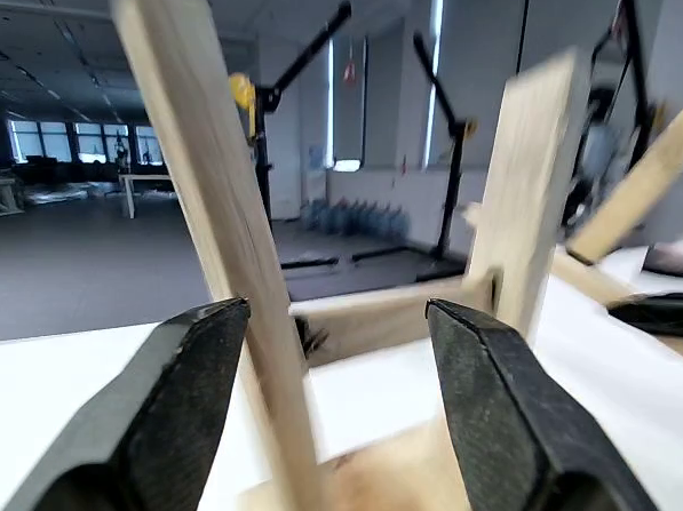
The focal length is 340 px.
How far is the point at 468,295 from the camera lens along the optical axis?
168 mm

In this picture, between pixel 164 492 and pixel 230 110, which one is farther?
pixel 230 110

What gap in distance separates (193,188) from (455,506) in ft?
0.690

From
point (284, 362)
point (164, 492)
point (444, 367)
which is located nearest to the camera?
point (164, 492)

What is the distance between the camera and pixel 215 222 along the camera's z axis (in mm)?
98

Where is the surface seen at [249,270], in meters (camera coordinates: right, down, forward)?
(-0.027, 0.005, 0.104)

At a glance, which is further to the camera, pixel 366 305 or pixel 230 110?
pixel 366 305

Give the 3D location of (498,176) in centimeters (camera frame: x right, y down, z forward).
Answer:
(7.8, -3.9, 17.5)

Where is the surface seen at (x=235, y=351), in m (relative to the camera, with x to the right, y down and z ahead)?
(-0.027, 0.025, 0.088)

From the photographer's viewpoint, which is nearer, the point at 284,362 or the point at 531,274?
the point at 284,362

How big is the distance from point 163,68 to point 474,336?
0.096 metres

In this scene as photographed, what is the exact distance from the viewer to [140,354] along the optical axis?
2.51 inches

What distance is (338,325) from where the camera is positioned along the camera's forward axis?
0.130 meters

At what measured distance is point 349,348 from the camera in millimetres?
135

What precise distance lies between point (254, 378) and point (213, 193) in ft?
0.196

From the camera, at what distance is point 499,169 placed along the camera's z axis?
6.86 inches

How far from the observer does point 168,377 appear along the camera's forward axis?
0.059 metres

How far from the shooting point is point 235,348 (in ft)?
0.289

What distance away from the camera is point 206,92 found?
9.5cm

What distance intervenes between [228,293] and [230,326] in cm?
1.7

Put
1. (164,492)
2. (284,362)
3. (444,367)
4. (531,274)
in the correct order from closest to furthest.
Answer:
1. (164,492)
2. (444,367)
3. (284,362)
4. (531,274)

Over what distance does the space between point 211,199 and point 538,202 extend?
5.29 inches

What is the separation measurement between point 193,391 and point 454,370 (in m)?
0.056
